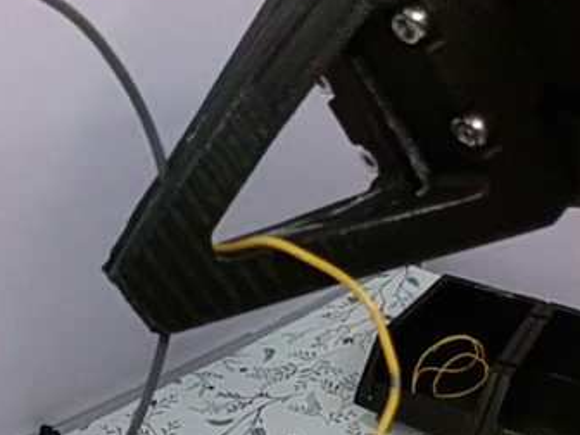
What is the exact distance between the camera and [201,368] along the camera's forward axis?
61.9 centimetres

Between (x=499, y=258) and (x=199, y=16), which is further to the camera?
(x=499, y=258)

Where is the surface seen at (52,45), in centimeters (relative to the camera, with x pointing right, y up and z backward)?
(-20.3, 15.1, -46.6)

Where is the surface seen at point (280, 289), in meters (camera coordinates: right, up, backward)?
(-0.002, -0.012, -0.096)

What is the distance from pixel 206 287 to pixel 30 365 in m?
0.506

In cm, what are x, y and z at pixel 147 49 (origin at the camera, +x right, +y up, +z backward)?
(-13.2, 16.0, -53.0)

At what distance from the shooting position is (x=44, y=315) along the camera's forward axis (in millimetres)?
519

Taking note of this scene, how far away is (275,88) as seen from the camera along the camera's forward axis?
0.090 metres

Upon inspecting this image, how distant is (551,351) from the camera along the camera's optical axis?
53.7cm

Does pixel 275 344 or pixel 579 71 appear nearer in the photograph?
pixel 579 71

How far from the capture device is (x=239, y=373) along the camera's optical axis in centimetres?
60.7

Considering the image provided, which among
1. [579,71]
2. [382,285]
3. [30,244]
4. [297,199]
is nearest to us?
[579,71]

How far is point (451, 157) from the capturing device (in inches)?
4.00

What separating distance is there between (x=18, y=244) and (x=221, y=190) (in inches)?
18.10

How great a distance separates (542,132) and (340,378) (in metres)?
0.524

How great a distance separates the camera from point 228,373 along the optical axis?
608mm

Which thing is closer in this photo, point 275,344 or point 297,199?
point 275,344

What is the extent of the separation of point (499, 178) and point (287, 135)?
1.924 feet

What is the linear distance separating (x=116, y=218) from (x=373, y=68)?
1.590 ft

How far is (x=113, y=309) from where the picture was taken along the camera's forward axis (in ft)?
1.874

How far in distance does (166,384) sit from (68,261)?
180 millimetres

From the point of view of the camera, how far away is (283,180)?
0.690 meters

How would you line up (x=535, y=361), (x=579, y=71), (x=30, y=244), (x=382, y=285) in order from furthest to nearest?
(x=382, y=285) → (x=535, y=361) → (x=30, y=244) → (x=579, y=71)
